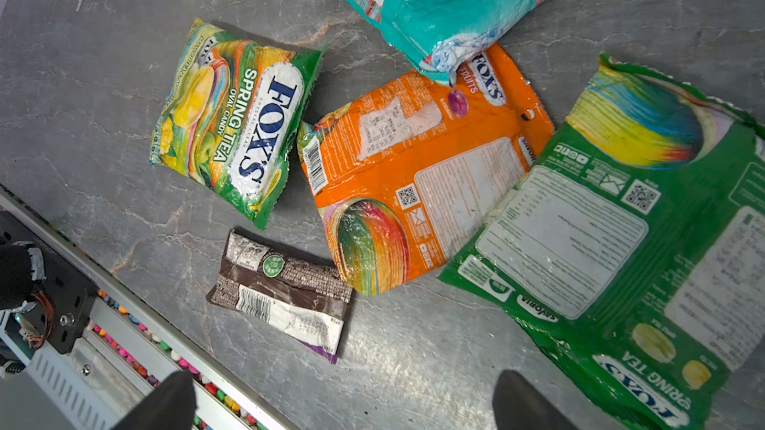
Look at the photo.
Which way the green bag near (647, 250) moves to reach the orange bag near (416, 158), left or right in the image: left.
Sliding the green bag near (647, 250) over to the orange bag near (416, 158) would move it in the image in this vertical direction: up.
